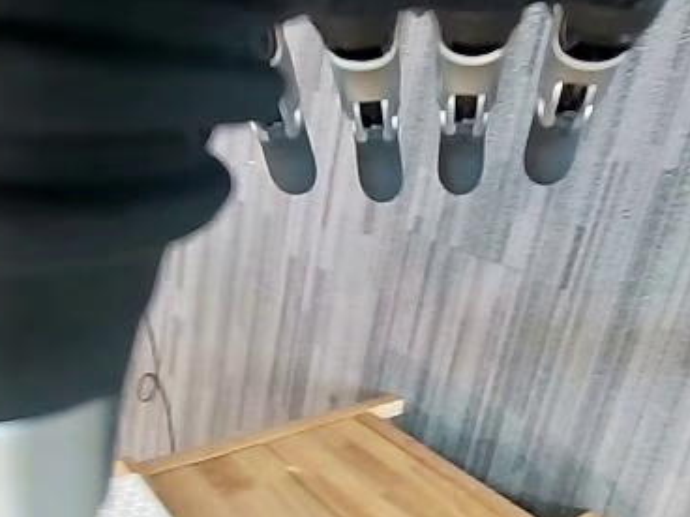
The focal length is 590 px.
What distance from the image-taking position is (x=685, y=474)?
1.886ft

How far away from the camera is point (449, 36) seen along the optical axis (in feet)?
0.478

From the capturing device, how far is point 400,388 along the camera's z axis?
0.837 m

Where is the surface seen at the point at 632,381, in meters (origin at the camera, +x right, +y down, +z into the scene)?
(0.308, 0.131, 0.606)

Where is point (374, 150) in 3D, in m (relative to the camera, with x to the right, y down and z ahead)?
(0.009, -0.034, 0.188)

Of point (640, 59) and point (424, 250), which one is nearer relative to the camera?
point (640, 59)

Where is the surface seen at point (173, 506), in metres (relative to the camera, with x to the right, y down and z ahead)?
(-0.159, 0.232, 0.561)

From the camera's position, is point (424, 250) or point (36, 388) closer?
point (36, 388)

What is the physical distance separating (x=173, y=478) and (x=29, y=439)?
1.906 feet

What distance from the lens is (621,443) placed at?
618 mm

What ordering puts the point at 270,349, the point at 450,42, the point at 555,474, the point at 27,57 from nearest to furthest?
the point at 27,57 < the point at 450,42 < the point at 555,474 < the point at 270,349

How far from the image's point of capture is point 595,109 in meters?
0.616

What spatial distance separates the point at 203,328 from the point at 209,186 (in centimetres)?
115.8

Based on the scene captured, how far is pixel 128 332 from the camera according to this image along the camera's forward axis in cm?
8.4

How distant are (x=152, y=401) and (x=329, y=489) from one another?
853mm

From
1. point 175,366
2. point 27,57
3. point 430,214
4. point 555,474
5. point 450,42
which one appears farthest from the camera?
point 175,366

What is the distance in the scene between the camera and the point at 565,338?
655 millimetres

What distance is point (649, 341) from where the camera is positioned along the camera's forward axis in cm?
59.3

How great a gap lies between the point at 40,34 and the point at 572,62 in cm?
11.0

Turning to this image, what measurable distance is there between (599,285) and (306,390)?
0.533 metres

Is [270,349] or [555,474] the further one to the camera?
[270,349]

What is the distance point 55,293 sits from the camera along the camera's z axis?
0.215 ft

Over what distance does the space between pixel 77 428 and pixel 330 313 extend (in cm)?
85.5
